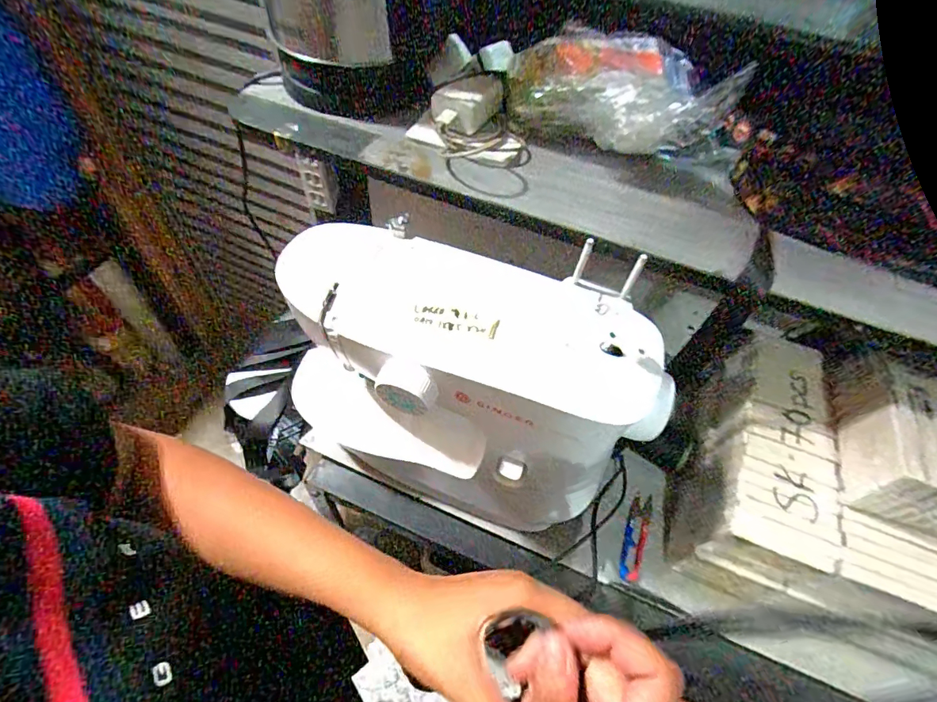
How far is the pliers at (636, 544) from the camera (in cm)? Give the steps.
Edges: (642, 497), (627, 583)
True size across the view ≈ 10.2 cm
Size in the image = sqrt((642 - 627)^2 + (583 - 497)^2) = 87 px
Focal length ≈ 470 px
Distance = focal length * true size / size in the image = 470 * 10.2 / 87 = 55.1 cm
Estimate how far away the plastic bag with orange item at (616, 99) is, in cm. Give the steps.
Edges: (511, 62), (726, 118)
True size across the view ≈ 20.3 cm
Size in the image = sqrt((726 - 511)^2 + (118 - 62)^2) = 222 px
Distance = focal length * true size / size in the image = 470 * 20.3 / 222 = 43.0 cm
